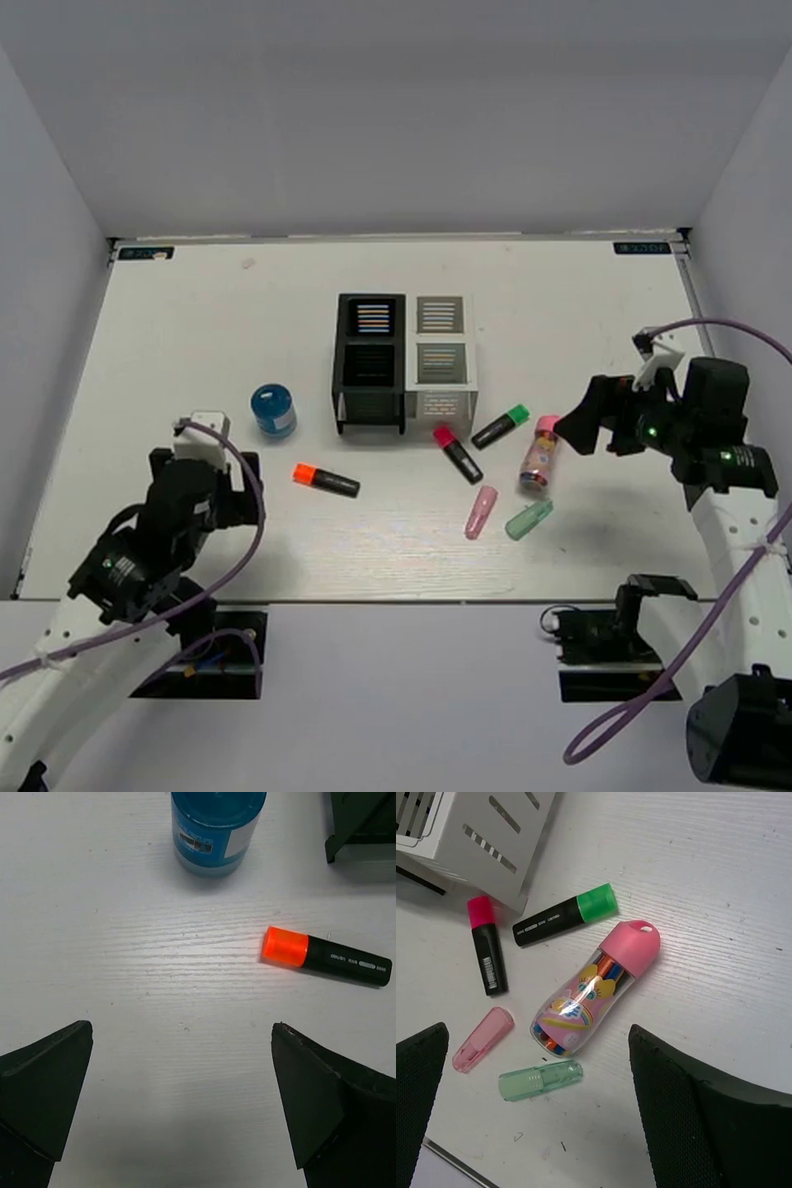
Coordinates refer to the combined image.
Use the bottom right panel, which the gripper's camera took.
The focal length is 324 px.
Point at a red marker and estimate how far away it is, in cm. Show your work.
Pixel: (487, 949)
Opposite edges: (476, 896), (498, 995)
Size in pixels = √((498 − 476)² + (995 − 896)²) = 101 px
Actual size ≈ 10.8 cm
Depth = focal length × actual size / size in pixels = 324 × 10.8 / 101 = 34.6 cm
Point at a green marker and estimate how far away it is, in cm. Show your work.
Pixel: (563, 916)
Opposite edges: (515, 938), (616, 897)
Size in pixels = √((616 − 515)² + (938 − 897)²) = 109 px
Actual size ≈ 10.5 cm
Depth = focal length × actual size / size in pixels = 324 × 10.5 / 109 = 31.2 cm
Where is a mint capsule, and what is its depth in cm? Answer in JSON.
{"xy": [540, 1081], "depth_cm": 30.3}
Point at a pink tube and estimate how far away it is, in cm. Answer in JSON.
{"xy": [596, 990], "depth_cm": 25.9}
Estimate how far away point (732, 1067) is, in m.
0.254
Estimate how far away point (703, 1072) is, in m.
0.092
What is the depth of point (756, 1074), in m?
0.248
